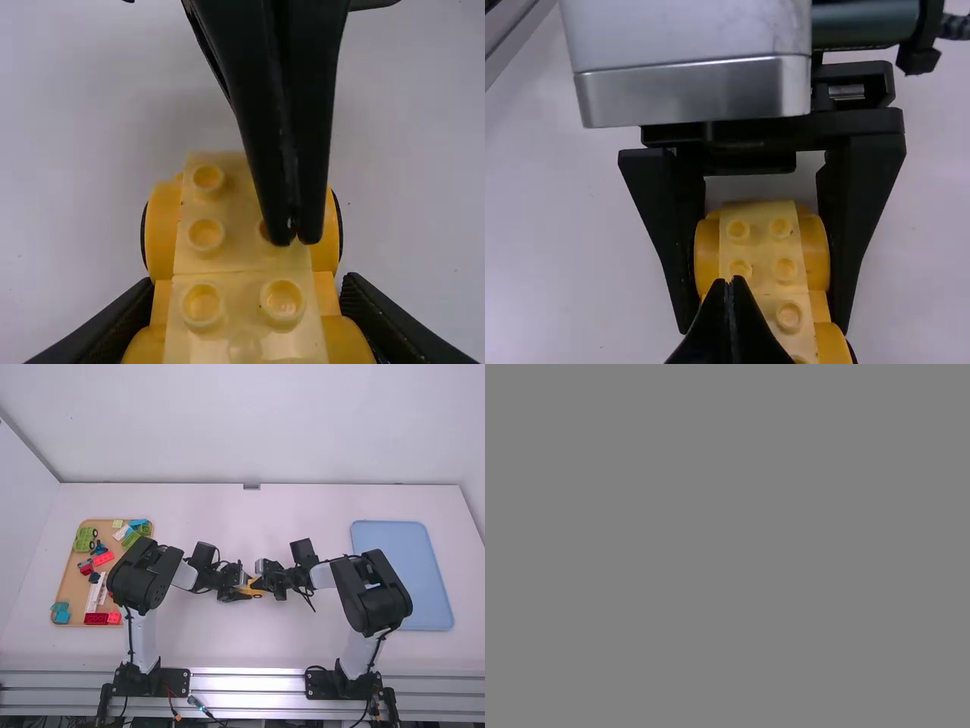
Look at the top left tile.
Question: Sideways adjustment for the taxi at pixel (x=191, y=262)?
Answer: Estimate: 1.4 centimeters left.

